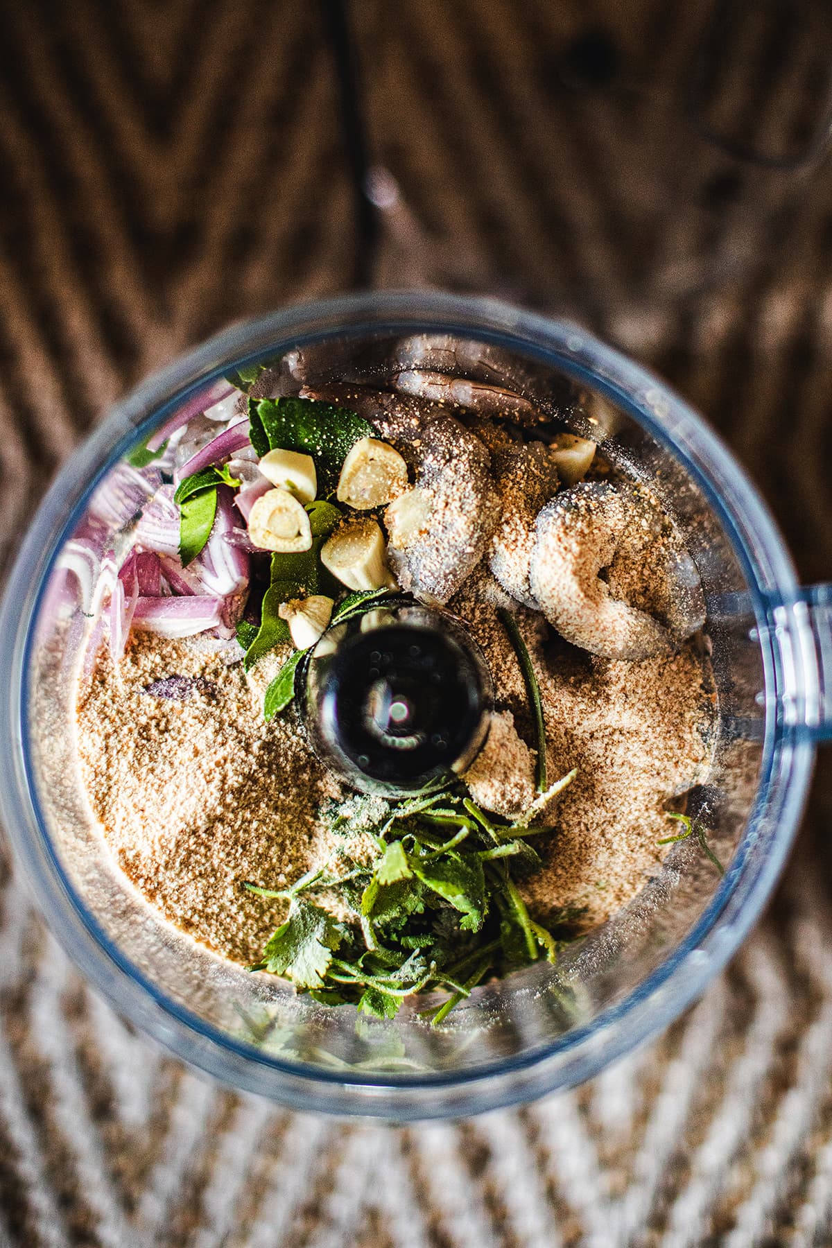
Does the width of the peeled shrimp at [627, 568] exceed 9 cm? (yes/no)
no

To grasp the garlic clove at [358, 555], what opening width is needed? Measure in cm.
1.6

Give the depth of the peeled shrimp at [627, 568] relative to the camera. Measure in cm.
36.0

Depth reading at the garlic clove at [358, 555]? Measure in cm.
35.8

